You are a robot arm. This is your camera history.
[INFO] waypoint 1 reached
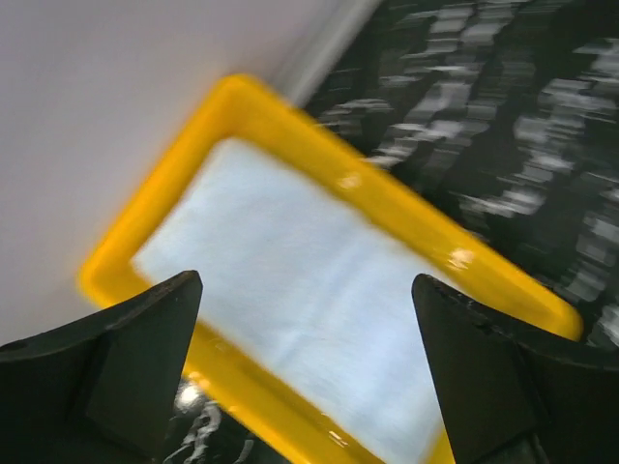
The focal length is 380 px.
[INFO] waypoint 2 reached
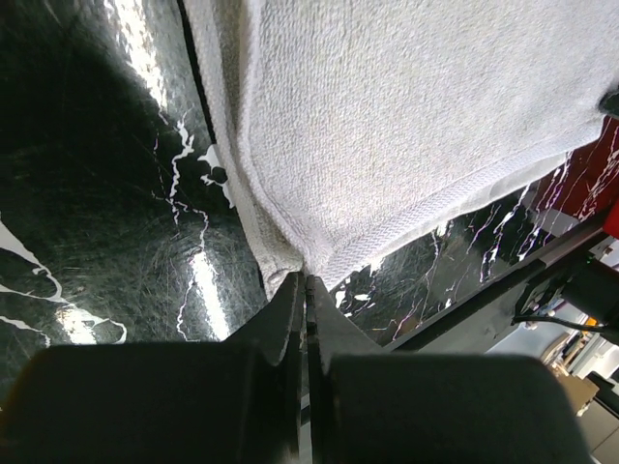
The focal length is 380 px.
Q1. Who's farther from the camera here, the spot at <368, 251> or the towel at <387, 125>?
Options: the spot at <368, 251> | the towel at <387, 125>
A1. the spot at <368, 251>

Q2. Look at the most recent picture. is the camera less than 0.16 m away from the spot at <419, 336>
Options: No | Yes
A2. No

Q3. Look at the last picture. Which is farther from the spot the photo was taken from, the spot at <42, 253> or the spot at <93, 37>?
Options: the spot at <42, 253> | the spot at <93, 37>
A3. the spot at <42, 253>

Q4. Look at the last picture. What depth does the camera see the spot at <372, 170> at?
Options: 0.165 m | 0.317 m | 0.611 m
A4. 0.165 m

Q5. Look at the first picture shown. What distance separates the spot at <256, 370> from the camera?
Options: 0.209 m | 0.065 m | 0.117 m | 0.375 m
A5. 0.375 m

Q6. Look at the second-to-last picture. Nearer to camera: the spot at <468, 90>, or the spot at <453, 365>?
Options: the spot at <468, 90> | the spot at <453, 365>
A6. the spot at <453, 365>

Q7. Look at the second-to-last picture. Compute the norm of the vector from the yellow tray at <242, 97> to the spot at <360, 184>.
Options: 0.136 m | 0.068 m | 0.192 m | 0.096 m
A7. 0.136 m

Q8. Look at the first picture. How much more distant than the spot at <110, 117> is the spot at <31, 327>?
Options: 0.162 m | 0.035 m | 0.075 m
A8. 0.075 m

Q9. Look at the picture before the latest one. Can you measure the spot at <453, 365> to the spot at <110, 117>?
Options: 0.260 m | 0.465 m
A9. 0.260 m

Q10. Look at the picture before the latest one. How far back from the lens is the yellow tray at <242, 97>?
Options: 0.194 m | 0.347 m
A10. 0.347 m

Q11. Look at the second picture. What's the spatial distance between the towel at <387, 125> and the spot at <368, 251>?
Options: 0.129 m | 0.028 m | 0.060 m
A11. 0.060 m

